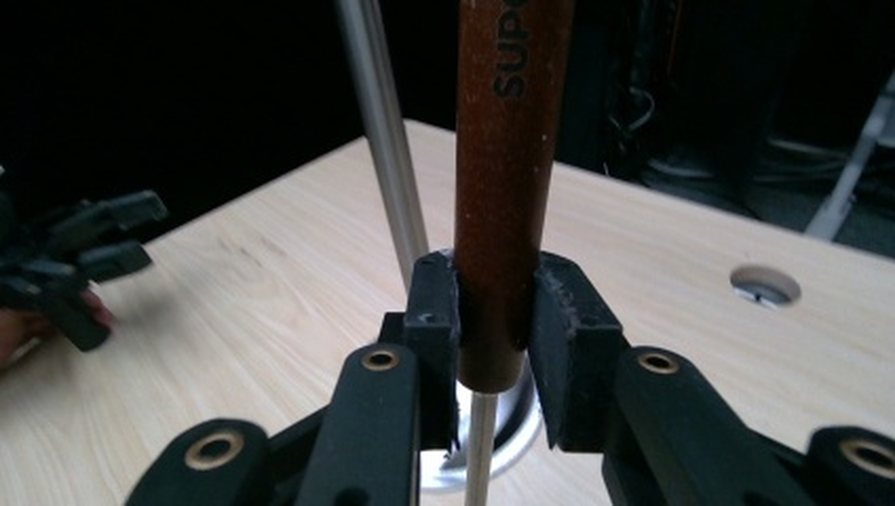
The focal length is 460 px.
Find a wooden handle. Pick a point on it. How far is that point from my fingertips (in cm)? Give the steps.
Where the fingertips would meet: at (482, 288), depth ≈ 11.2 cm
Wooden handle: at (513, 30), depth ≈ 7.0 cm
Ahead = object depth - fingertip depth = 7.0 - 11.2 = -4.2 cm
Right of the fingertips ≈ 0.2 cm
Down from the fingertips ≈ -4.3 cm
Straight-line distance = sqrt(ahead^2 + right^2 + down^2) = sqrt((-4.2)^2 + 0.2^2 + (-4.3)^2) = 6.0 cm
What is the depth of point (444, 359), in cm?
7.5
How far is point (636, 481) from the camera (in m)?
0.07
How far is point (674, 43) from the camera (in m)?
1.59
